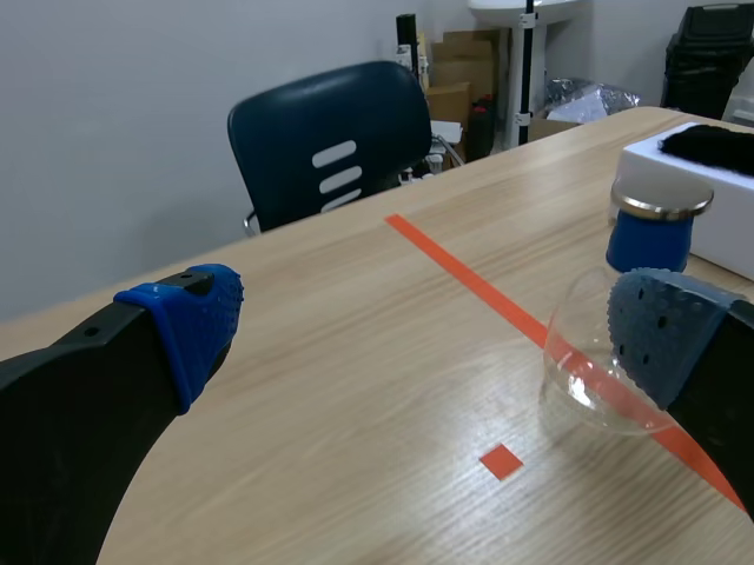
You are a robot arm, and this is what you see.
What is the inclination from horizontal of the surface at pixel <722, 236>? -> about 89°
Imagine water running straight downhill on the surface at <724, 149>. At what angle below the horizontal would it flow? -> about 11°
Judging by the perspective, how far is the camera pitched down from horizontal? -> about 37°
